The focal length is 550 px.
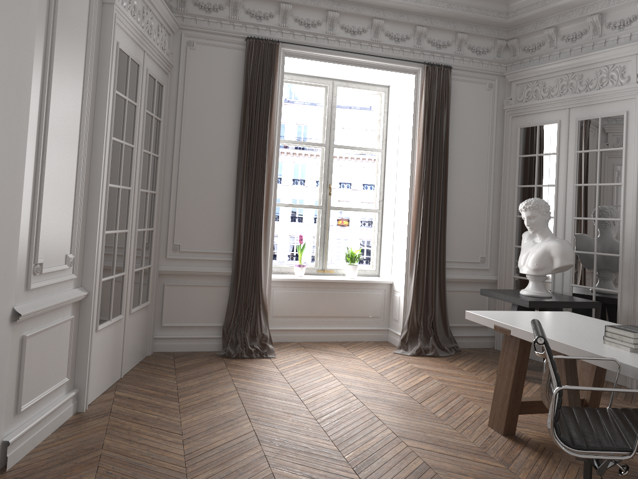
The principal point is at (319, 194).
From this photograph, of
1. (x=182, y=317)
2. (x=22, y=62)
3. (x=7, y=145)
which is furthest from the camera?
(x=182, y=317)

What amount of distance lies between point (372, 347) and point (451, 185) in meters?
1.99

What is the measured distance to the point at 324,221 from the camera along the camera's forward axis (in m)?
6.46

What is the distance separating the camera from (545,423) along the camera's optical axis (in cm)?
391

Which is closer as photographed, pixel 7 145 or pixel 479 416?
pixel 7 145

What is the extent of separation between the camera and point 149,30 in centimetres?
452

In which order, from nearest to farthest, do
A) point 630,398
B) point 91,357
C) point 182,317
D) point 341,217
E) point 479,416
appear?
point 91,357 < point 479,416 < point 630,398 < point 182,317 < point 341,217

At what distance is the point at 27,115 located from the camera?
2.82m

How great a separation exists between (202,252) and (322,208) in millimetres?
1632

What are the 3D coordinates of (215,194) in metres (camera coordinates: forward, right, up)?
(5.47, -1.02, 0.00)

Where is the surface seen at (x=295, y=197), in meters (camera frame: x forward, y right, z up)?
(9.34, -0.41, -0.05)

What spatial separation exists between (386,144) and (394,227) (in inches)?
41.5

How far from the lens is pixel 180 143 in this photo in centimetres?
538

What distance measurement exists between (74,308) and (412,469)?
2.30 metres

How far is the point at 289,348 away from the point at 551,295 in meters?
2.61

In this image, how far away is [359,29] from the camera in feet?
19.3

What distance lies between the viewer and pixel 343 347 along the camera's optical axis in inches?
232

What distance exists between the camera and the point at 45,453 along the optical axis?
2.99m

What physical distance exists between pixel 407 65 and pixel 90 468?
477 centimetres

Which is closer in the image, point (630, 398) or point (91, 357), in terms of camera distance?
point (91, 357)

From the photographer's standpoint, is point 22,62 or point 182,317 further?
point 182,317

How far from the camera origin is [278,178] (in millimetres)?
9283

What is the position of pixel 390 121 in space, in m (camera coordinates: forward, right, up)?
(6.66, 0.86, 0.88)
